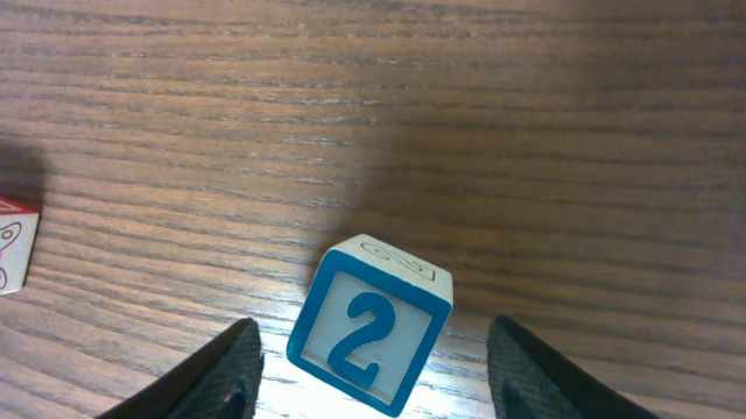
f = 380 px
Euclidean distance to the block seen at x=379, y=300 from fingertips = 22 millimetres
